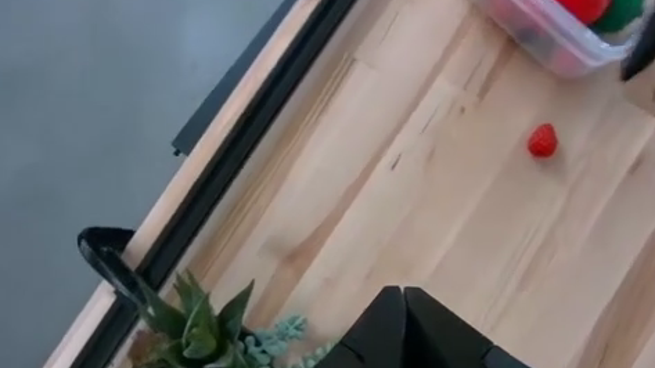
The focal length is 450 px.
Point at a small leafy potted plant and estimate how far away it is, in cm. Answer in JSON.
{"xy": [204, 359], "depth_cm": 28.7}
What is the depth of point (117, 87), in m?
1.33
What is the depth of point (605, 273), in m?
0.37
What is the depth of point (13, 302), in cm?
129.8
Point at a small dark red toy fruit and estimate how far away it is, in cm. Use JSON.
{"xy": [542, 140], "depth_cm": 36.2}
